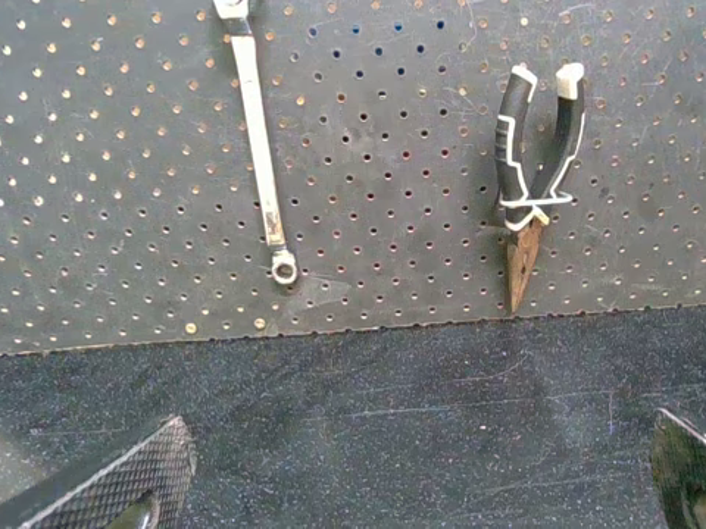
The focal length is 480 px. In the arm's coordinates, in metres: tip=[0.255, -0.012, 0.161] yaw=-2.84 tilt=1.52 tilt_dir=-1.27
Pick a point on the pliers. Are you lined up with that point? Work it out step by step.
Pliers: at (511, 150)
Spot straight below the gripper: below the image
Error right in the image ≈ 0.047 m
Error up in the image ≈ 0.222 m
Image right, in the arm's axes = (cos(yaw), sin(yaw)) = (cos(-2.84), sin(-2.84)) = (-0.955, -0.297)
Image up, in the arm's axes = (-sin(yaw), cos(yaw)) = (0.297, -0.955)
Move = error right × image right + error up × image up = 0.047 × (-0.955, -0.297) + 0.222 × (0.297, -0.955) = (0.021, -0.226) m
New position = tip + move = (0.255, -0.012) + (0.021, -0.226) = (0.276, -0.238) m
Length of the move = √(0.021² + (-0.226)²) = 0.227 m
Lined up (within 0.02 m)? 0.227 ≥ 0.02, so no
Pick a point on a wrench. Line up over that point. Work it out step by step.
Wrench: at (255, 132)
Spot straight below the gripper: below the image
Error right in the image ≈ -0.114 m
Error up in the image ≈ 0.236 m
Image right, in the arm's axes = (cos(yaw), sin(yaw)) = (cos(-2.84), sin(-2.84)) = (-0.955, -0.297)
Image up, in the arm's axes = (-sin(yaw), cos(yaw)) = (0.297, -0.955)
Move = error right × image right + error up × image up = -0.114 × (-0.955, -0.297) + 0.236 × (0.297, -0.955) = (0.179, -0.192) m
New position = tip + move = (0.255, -0.012) + (0.179, -0.192) = (0.434, -0.204) m
Length of the move = √(0.179² + (-0.192)²) = 0.262 m
Lined up to begin with (within 0.02 m)? 0.262 ≥ 0.02, so no
